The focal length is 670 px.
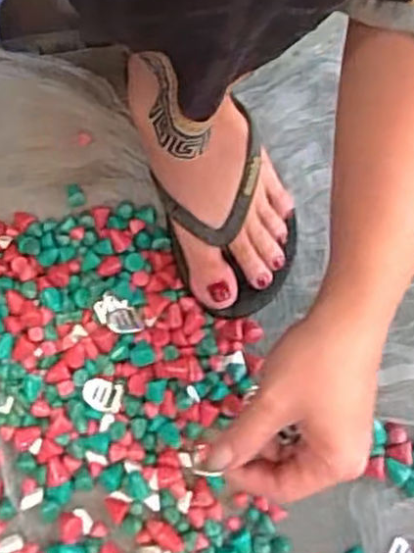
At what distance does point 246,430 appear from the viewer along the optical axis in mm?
374

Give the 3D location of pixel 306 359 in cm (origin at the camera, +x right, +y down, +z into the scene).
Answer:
(5.0, 4.0, 35.7)

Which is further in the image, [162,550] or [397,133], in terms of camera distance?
[162,550]

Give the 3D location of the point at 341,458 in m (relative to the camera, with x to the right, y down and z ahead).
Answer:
(0.066, 0.088, 0.361)

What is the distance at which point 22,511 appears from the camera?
0.443 meters

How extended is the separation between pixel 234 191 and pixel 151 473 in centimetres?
19.5

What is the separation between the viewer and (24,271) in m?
0.469

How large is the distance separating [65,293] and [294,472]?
19.5cm

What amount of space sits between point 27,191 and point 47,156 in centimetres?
3.2

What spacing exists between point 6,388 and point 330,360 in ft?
0.716

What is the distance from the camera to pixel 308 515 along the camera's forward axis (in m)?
0.481

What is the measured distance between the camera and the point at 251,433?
374 mm

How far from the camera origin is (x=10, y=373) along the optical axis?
45.1 cm

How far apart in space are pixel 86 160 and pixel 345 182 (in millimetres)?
227

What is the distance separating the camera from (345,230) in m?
0.363

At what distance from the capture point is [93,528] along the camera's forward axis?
17.74 inches

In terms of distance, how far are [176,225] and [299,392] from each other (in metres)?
0.166

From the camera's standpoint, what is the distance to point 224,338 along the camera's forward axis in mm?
491

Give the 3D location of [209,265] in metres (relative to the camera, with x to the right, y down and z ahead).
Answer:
(0.001, -0.010, 0.479)

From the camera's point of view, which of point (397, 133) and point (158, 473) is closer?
point (397, 133)
